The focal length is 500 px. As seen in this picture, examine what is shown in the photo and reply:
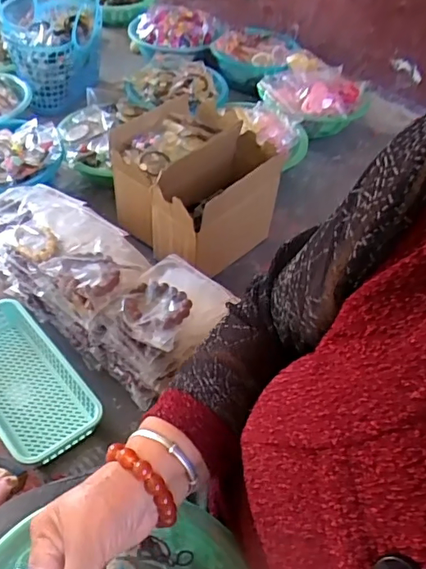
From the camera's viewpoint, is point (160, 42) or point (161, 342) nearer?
point (161, 342)

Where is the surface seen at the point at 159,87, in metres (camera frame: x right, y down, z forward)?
(-0.118, -0.421, 1.126)

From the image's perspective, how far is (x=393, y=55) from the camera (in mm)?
1293

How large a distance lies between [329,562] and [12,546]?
0.810ft

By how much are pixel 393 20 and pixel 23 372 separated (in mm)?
1132

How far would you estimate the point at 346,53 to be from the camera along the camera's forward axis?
53.80 inches

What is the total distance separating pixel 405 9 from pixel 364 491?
1.25 m

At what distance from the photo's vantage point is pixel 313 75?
1219 mm

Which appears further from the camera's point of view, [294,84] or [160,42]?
[160,42]

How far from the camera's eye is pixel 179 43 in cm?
134.4

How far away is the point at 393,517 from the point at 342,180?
0.99 m

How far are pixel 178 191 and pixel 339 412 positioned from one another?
2.074 ft

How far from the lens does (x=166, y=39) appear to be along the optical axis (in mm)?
1350

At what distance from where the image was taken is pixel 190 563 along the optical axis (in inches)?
15.86

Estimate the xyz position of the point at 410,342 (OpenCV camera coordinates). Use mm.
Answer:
(93, 28, 241)

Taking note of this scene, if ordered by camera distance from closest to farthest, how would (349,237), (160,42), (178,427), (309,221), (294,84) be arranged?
(349,237)
(178,427)
(309,221)
(294,84)
(160,42)

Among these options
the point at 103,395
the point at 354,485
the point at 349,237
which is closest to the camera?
the point at 354,485

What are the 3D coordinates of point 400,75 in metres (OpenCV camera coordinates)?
(0.456, -0.508, 1.324)

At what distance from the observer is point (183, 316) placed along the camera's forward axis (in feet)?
2.16

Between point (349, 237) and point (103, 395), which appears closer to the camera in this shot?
point (349, 237)

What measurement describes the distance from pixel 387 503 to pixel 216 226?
594 mm

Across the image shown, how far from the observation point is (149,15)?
4.624ft

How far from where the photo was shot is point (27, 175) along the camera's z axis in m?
0.94
